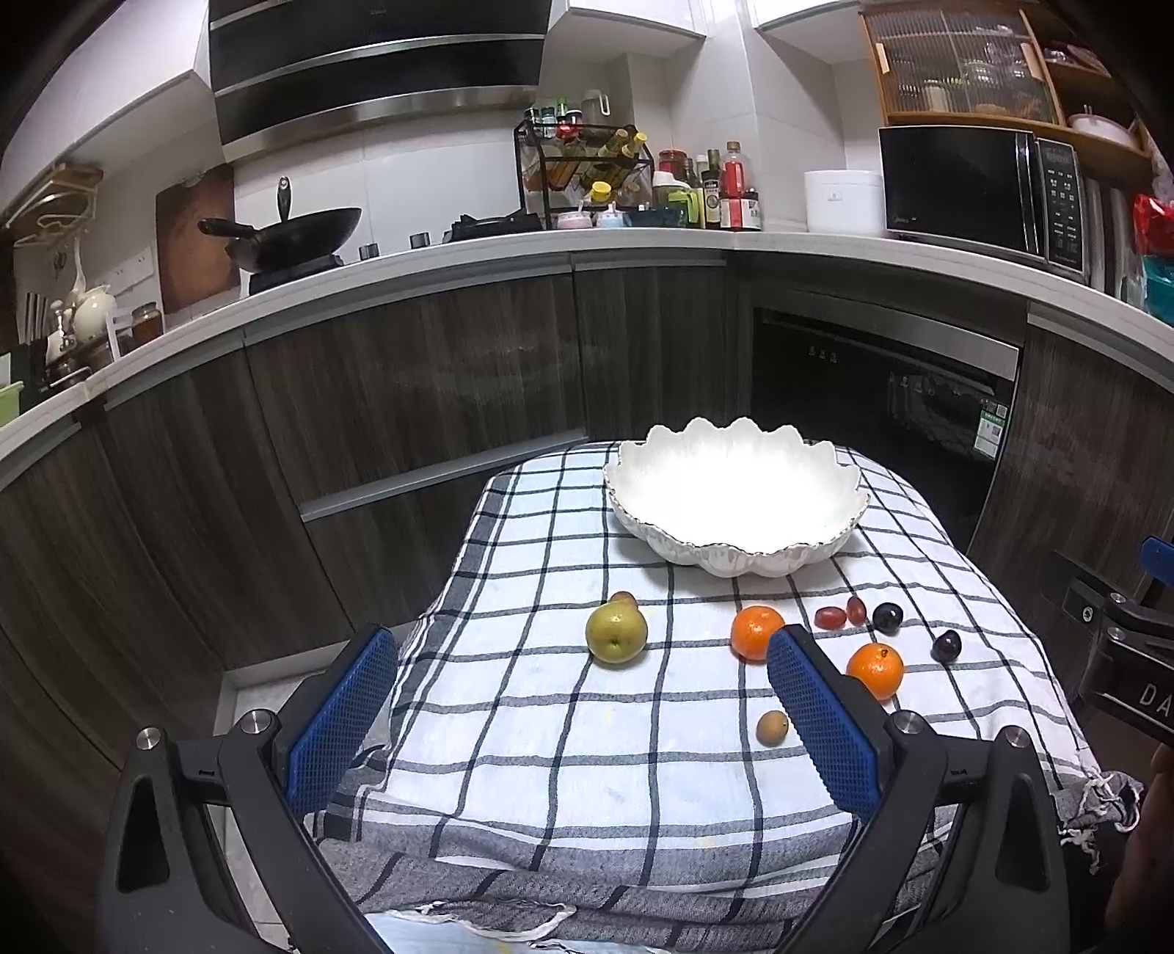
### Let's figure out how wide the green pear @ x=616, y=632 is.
About 0.048 meters across.

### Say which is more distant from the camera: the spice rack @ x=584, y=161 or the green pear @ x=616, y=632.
The spice rack, it's more distant.

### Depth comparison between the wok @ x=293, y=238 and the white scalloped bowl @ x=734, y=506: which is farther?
The farther one is the wok.

